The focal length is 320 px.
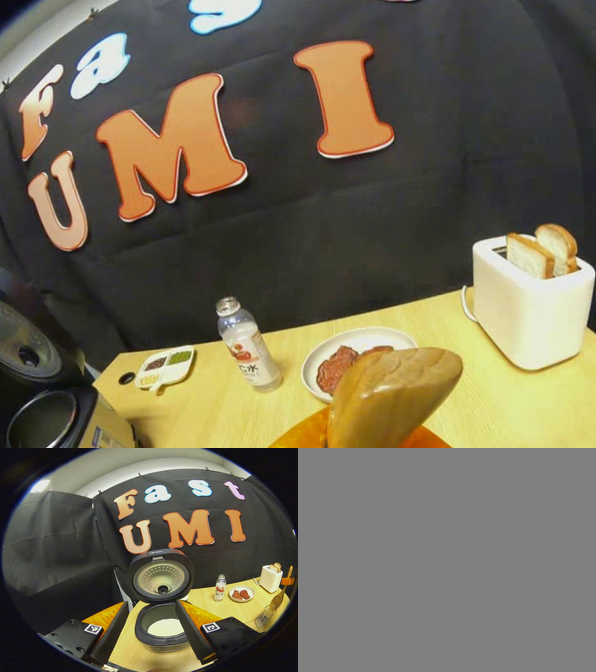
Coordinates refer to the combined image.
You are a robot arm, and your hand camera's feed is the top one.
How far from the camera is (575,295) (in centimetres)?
25.3

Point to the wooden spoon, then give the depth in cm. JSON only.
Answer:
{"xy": [385, 407], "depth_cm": 6.5}

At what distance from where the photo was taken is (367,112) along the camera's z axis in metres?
0.582

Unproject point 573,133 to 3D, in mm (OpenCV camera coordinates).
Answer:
(657, -298, 515)

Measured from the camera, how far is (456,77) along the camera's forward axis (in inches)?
21.22

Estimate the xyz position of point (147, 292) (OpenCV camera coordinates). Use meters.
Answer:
(-0.409, 0.188, 0.747)

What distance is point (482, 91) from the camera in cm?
53.7

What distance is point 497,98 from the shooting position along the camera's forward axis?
0.535m

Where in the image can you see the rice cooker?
(65, 441)

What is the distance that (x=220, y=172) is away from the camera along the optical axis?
64.2cm

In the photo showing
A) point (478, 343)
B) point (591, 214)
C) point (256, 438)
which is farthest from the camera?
point (591, 214)

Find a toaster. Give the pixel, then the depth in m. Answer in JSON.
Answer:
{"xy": [530, 310], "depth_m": 0.284}

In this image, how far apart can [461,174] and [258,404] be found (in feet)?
2.105

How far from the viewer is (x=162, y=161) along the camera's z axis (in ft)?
2.128

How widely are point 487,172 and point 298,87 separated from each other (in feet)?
1.467

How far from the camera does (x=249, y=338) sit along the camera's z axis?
1.496ft

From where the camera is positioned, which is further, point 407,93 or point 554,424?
point 407,93

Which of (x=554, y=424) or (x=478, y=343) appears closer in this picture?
(x=554, y=424)

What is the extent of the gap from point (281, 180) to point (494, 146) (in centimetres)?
46.6

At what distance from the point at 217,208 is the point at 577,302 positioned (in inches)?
26.57
